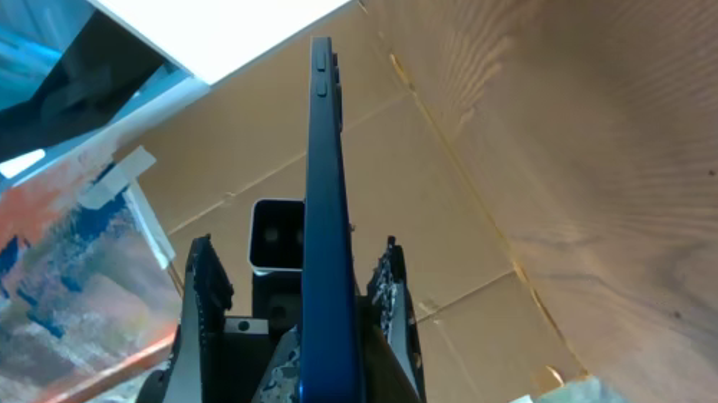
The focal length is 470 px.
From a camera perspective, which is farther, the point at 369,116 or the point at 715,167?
the point at 369,116

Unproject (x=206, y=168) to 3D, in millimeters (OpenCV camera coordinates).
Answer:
(-288, -62, 853)

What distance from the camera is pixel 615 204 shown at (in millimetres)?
382

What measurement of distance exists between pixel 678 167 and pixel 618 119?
0.049 m

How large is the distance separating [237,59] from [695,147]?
78.0 centimetres

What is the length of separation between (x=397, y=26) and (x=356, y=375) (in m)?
0.774

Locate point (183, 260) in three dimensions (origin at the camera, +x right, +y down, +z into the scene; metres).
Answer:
(-0.326, 0.109, 0.838)

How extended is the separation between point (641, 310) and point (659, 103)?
0.824 feet

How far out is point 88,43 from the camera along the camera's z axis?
0.698 m

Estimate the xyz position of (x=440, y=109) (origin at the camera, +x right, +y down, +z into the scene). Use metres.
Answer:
(0.136, -0.157, 0.807)

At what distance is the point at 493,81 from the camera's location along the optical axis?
492 mm

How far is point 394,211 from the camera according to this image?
86.8 cm

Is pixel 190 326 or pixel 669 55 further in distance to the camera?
pixel 669 55

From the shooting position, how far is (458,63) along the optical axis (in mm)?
571

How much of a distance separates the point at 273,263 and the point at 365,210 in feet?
2.042

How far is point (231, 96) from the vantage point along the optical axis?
2.848 ft

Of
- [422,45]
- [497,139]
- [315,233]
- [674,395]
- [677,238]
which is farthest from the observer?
[422,45]

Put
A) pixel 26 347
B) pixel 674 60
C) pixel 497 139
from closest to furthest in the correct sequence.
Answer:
pixel 674 60 < pixel 497 139 < pixel 26 347

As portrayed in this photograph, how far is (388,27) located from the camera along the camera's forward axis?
842 millimetres

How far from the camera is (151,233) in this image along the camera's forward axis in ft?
2.759

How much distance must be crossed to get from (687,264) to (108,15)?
0.706 meters

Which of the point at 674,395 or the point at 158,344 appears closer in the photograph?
the point at 674,395

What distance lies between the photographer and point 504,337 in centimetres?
87.0
